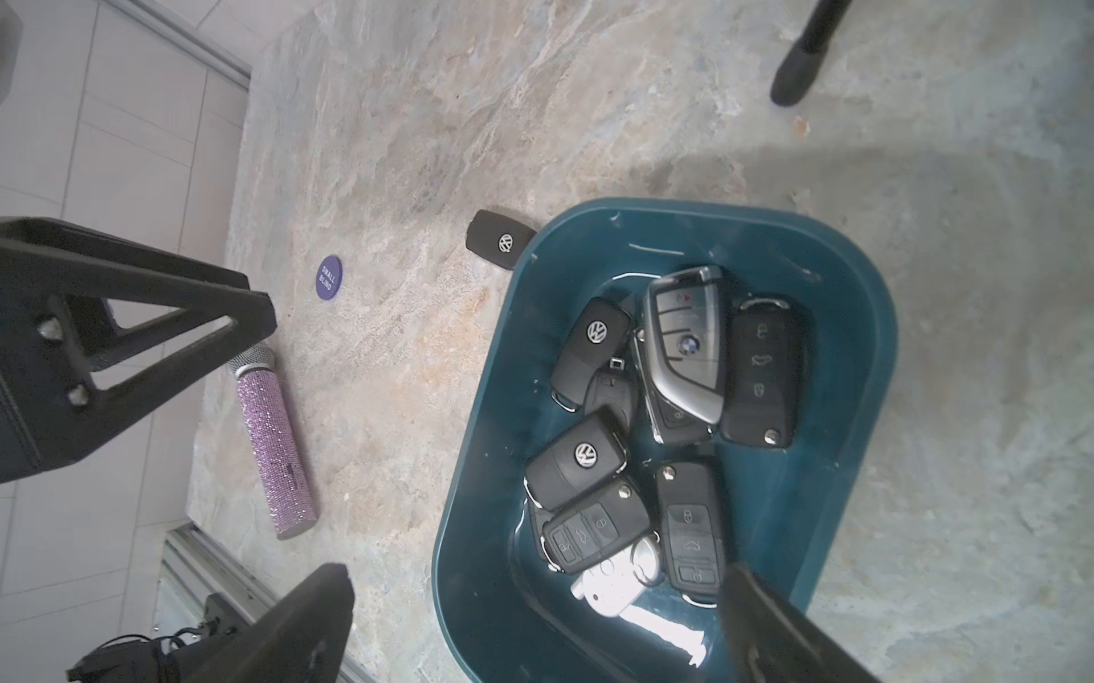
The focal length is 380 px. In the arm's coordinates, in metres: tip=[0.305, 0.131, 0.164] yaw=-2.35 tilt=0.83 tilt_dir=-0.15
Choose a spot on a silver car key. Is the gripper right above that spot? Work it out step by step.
Silver car key: pixel (685, 319)
Where the gripper would land: (667, 503)
Gap right in the picture ≈ 0.018 m
Gap up in the picture ≈ 0.089 m
Picture right, in the arm's axes = (cos(yaw), sin(yaw)) = (cos(-2.35), sin(-2.35)) = (-0.703, -0.711)
Picture up, in the arm's axes = (-sin(yaw), cos(yaw)) = (0.711, -0.703)
Move = gap right × picture right + gap up × picture up = 0.018 × (-0.703, -0.711) + 0.089 × (0.711, -0.703) = (0.051, -0.075) m
Goal = tip + move = (0.305, 0.131) + (0.051, -0.075) = (0.356, 0.056) m
Length of the move = √(0.051² + (-0.075)²) = 0.091 m
Lined up (within 0.02 m)? 0.091 ≥ 0.02, so no
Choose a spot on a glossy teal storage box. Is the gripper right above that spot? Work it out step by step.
Glossy teal storage box: pixel (518, 629)
Where the gripper would land: (667, 503)
Gap right in the picture ≈ -0.094 m
Gap up in the picture ≈ -0.079 m
Picture right, in the arm's axes = (cos(yaw), sin(yaw)) = (cos(-2.35), sin(-2.35)) = (-0.703, -0.711)
Picture up, in the arm's axes = (-sin(yaw), cos(yaw)) = (0.711, -0.703)
Move = gap right × picture right + gap up × picture up = -0.094 × (-0.703, -0.711) + (-0.079) × (0.711, -0.703) = (0.010, 0.122) m
Goal = tip + move = (0.305, 0.131) + (0.010, 0.122) = (0.315, 0.253) m
Length of the move = √(0.010² + 0.122²) = 0.122 m
Lined up (within 0.02 m)? 0.122 ≥ 0.02, so no
